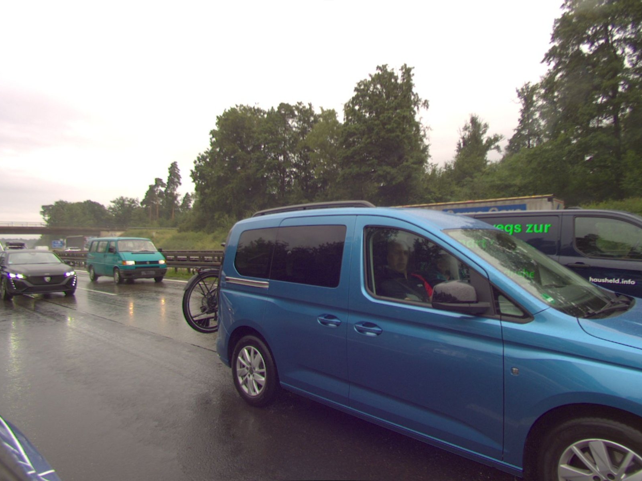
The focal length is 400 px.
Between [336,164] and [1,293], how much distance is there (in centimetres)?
5322

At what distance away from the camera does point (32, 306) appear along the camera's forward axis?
11734 mm

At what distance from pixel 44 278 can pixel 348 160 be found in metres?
43.4

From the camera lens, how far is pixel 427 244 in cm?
250

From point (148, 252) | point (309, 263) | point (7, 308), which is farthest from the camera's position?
point (148, 252)

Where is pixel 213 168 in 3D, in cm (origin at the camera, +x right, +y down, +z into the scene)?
(-2052, -1353, 7725)

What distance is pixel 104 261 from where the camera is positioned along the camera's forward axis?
1691cm

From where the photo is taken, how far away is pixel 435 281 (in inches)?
156

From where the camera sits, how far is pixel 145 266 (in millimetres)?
16742

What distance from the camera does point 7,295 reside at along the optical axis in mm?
11753

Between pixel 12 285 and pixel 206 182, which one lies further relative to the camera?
pixel 206 182

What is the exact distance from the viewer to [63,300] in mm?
11975

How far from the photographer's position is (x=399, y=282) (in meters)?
3.60

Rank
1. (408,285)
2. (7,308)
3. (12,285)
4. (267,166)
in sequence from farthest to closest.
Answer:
(267,166) > (12,285) > (7,308) > (408,285)

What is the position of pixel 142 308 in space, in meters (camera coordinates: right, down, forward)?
(-7.32, 2.71, 16.64)

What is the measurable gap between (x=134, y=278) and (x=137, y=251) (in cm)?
184

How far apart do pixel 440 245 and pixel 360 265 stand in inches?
35.1

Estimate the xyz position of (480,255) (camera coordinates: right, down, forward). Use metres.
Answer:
(1.03, 0.09, 2.54)

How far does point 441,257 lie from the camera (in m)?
2.54

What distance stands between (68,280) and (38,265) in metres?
0.93

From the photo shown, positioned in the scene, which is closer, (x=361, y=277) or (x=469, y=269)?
(x=469, y=269)

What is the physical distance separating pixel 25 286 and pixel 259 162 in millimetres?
59411

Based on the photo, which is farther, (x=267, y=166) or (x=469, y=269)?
(x=267, y=166)
